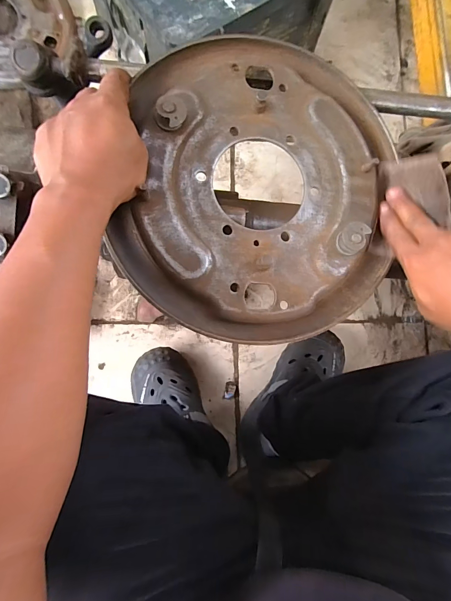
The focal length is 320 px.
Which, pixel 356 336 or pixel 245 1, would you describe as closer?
pixel 245 1

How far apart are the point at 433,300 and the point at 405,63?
0.761m

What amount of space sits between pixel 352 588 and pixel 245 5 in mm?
729

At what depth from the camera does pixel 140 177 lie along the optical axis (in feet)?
0.920

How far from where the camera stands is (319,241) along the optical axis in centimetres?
32.1

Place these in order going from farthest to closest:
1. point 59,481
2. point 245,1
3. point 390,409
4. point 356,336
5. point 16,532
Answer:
point 356,336 > point 245,1 > point 390,409 > point 59,481 > point 16,532

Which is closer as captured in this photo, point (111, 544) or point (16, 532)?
point (16, 532)

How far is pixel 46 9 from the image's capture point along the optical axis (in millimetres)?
657

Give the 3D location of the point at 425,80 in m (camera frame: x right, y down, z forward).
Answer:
(0.380, -0.418, 0.616)

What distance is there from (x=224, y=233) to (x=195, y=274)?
0.163 feet

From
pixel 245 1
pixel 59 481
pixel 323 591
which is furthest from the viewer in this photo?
pixel 245 1

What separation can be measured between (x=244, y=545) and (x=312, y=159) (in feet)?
1.195

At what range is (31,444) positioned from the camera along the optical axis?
170mm

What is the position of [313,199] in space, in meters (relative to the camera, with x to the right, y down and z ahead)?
(0.088, -0.101, 0.325)

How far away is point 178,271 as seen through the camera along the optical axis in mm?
296

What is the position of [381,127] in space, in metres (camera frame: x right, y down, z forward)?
(0.165, -0.183, 0.344)

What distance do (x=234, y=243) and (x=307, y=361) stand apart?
0.369 metres

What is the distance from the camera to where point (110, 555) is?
0.715ft

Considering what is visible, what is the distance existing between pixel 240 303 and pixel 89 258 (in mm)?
138

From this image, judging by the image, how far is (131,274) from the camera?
0.974ft

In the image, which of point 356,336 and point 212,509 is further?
point 356,336

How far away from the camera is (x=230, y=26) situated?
501 millimetres

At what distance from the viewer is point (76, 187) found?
9.10 inches
